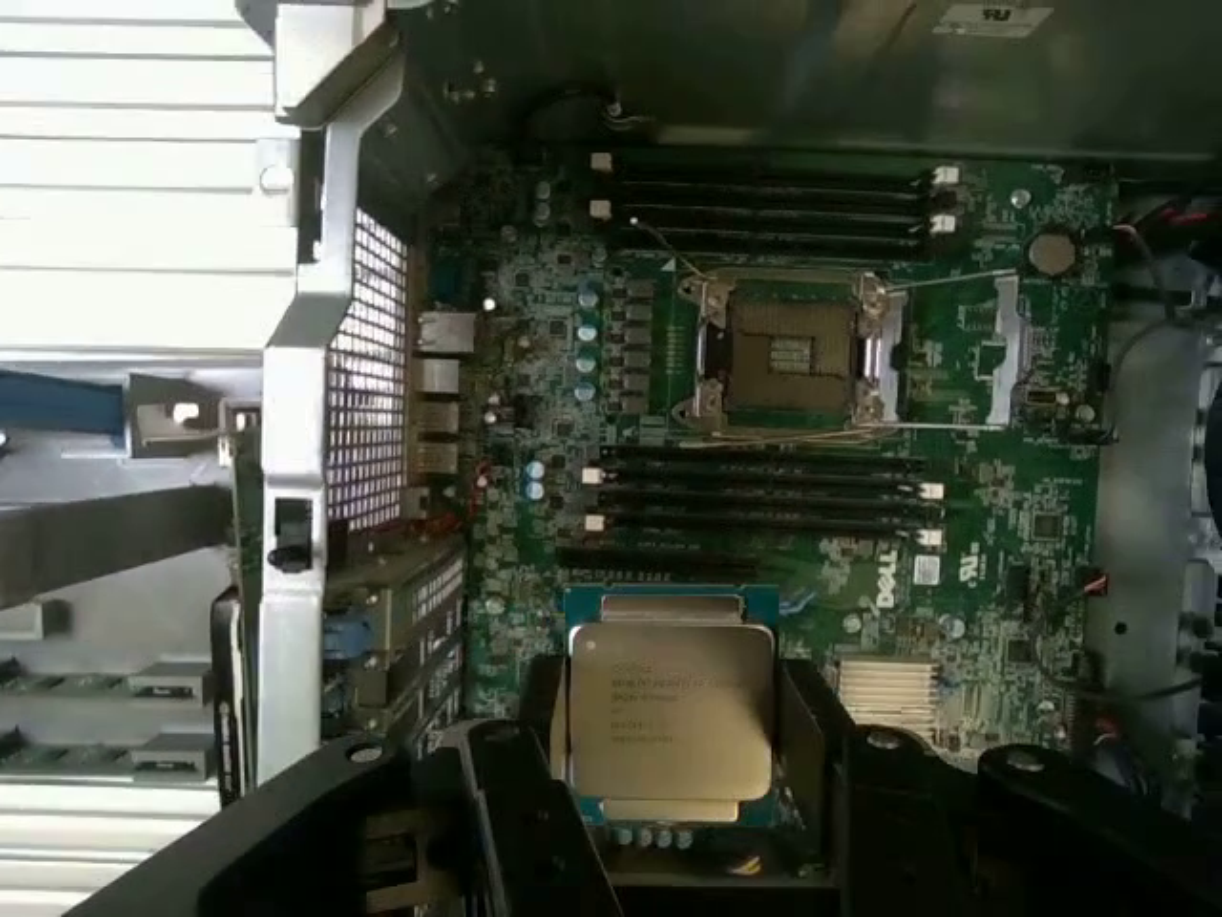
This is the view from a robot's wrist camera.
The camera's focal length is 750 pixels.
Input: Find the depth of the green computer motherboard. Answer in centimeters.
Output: 34.0 centimeters.
